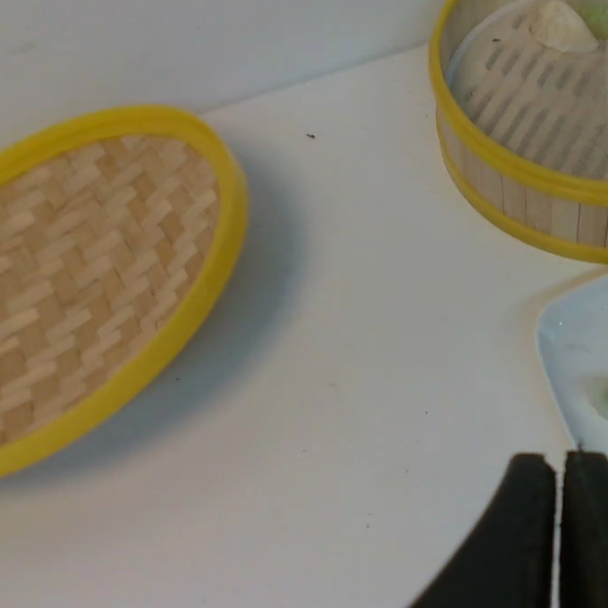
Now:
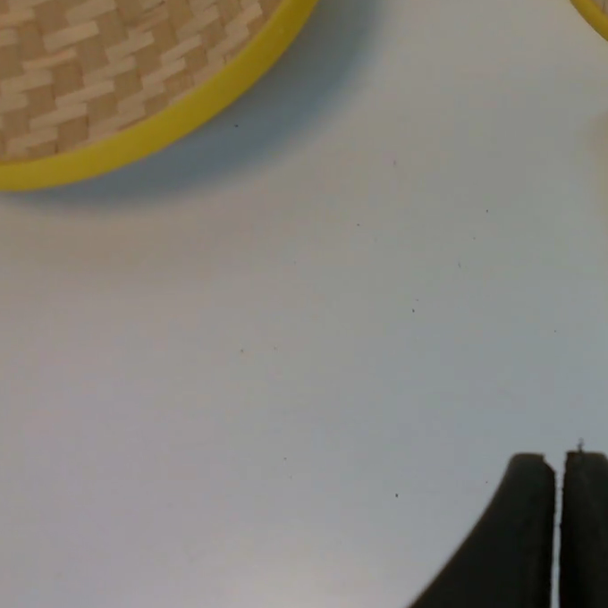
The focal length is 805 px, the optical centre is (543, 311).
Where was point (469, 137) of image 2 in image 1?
[399, 347]
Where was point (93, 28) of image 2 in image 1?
[33, 314]
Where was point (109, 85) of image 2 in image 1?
[51, 366]
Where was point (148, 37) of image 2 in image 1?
[86, 313]
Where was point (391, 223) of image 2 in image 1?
[335, 443]
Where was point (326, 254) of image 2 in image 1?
[276, 486]
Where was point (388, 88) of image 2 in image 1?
[317, 316]
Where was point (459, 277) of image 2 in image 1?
[407, 484]
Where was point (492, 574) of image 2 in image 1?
on the gripper
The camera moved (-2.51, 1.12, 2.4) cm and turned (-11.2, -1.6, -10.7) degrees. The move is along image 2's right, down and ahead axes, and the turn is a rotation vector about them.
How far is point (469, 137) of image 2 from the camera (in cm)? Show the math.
Same point in image 1: (399, 347)
Lens distortion: small
Without the rotation = (399, 347) rotated by (11.2, 1.6, 10.7) degrees = (431, 164)
Parallax in x = 431 - 469 = -38 px
Pixels from centre = 431 - 543 = -112 px
Depth = (focal length · move right - pixels from centre · move ahead) / parallax = (805 · (-2.51) - (-112) · 2.4) / (-38) = (-2020.55 - (-268.8)) / (-38) = -1751.75 / (-38) = 46.1 cm
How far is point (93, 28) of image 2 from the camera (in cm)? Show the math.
Same point in image 1: (33, 314)
Lens distortion: small
Without the rotation = (33, 314) rotated by (11.2, 1.6, 10.7) degrees = (72, 62)
Parallax in y = 62 - 28 = 34 px
Pixels from centre = 62 - 311 = -249 px
Depth = (focal length · move down - pixels from centre · move ahead) / parallax = (805 · 1.12 - (-249) · 2.4) / 34 = (901.6 - (-597.6)) / 34 = 1499.2 / 34 = 44.1 cm
